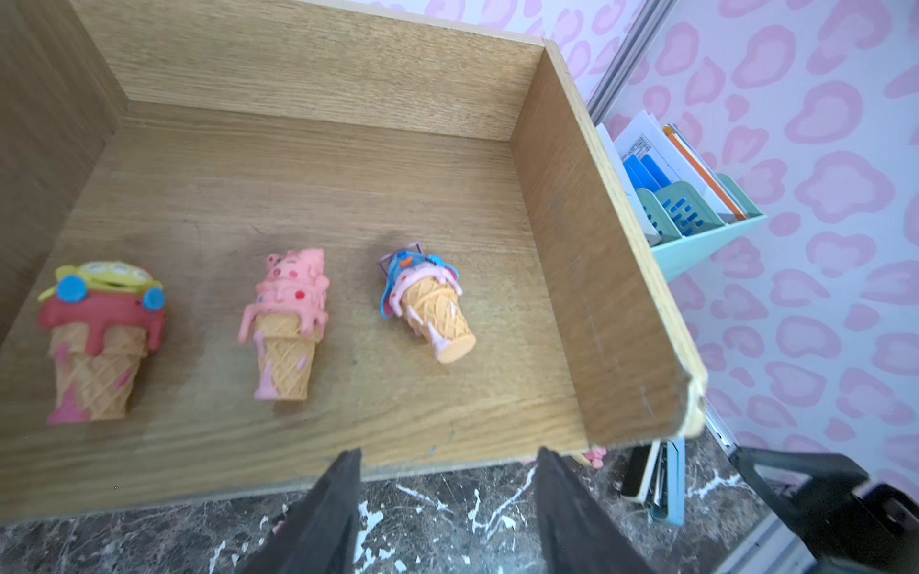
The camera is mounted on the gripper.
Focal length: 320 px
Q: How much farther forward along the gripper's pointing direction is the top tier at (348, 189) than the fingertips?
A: 185 mm.
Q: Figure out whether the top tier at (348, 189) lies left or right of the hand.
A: Left.
